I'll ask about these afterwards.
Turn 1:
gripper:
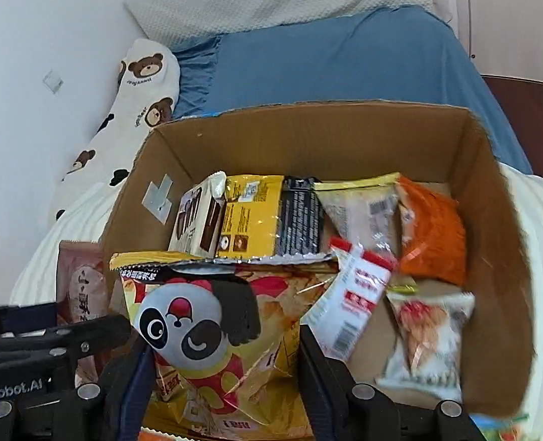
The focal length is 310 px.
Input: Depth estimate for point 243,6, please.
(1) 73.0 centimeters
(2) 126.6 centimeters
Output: (2)
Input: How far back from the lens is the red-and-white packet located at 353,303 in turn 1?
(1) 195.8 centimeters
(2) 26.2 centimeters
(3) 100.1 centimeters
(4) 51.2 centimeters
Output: (2)
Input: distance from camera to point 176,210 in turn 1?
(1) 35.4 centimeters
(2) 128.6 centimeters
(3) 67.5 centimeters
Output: (1)
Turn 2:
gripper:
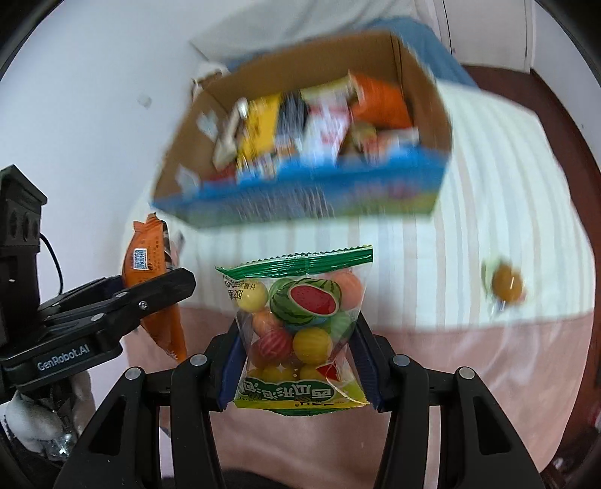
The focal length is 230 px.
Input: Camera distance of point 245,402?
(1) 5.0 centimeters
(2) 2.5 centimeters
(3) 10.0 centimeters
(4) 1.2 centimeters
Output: (3)
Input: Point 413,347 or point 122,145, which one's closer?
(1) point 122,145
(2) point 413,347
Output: (2)
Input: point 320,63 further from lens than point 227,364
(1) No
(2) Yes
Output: (2)
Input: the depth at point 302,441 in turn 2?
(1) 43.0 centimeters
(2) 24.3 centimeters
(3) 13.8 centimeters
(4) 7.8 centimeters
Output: (2)
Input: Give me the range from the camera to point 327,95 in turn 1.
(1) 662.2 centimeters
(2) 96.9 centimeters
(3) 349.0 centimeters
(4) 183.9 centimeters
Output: (2)
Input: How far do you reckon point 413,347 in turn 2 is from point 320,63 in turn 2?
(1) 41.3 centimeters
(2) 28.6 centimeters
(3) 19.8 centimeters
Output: (1)
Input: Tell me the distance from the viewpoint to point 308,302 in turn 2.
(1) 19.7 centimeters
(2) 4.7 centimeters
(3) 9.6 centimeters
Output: (3)
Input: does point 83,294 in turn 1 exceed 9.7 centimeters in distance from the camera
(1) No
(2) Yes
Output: (2)
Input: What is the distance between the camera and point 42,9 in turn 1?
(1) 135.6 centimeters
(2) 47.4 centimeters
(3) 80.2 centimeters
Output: (3)
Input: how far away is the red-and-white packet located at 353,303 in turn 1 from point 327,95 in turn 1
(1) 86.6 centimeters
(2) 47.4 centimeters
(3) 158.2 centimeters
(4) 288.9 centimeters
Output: (1)
